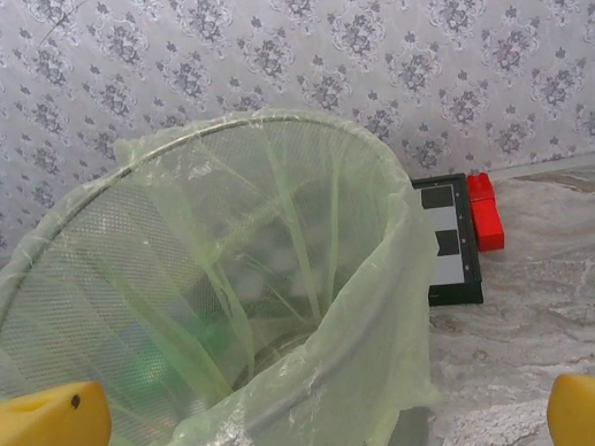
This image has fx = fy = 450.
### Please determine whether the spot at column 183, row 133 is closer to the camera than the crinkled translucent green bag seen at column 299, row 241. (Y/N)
Y

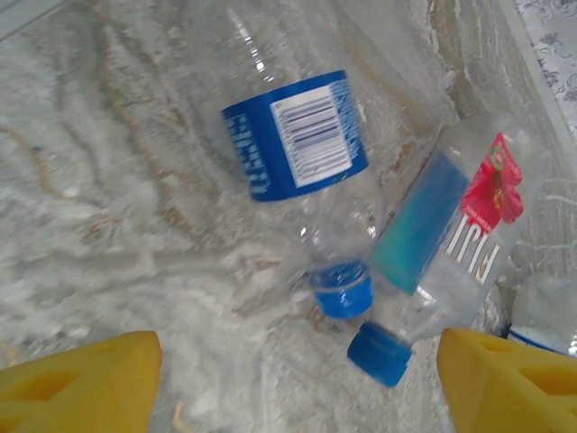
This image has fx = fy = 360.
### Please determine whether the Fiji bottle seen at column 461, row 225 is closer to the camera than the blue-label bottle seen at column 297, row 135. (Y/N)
N

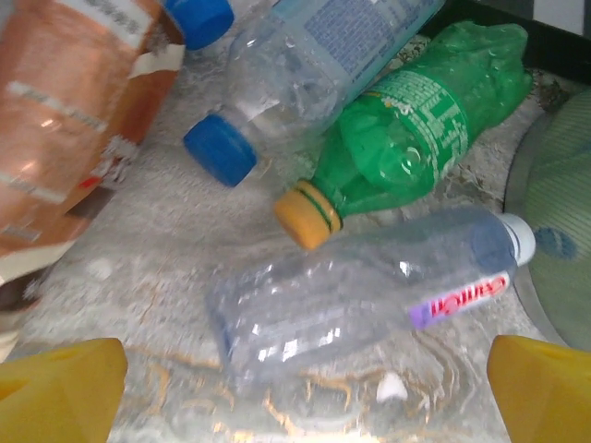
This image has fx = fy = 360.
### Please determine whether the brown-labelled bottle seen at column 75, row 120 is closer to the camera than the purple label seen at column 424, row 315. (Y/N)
Y

